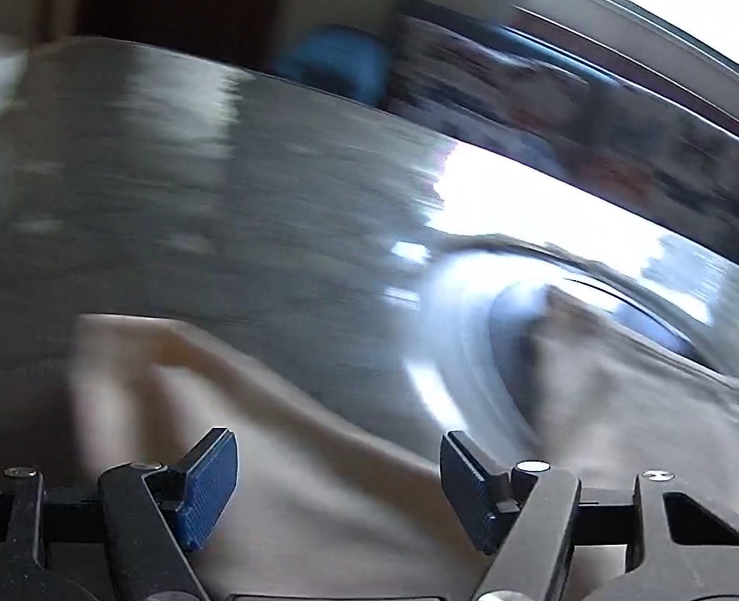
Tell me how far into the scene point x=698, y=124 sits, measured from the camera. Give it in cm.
Roughly 169 cm
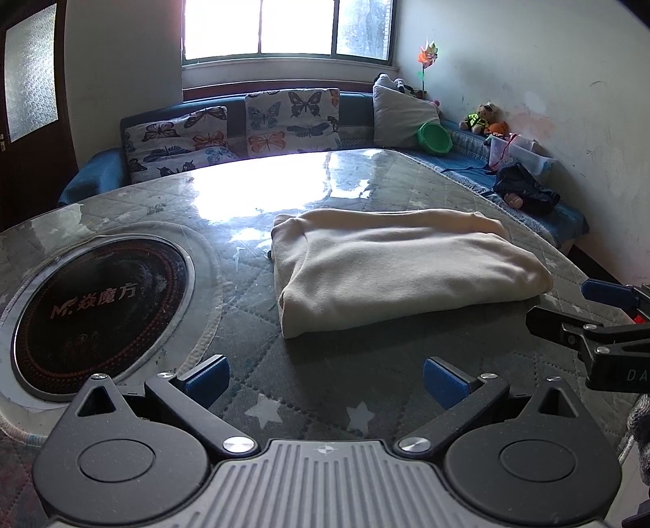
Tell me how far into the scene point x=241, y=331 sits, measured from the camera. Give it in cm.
Roughly 23 cm
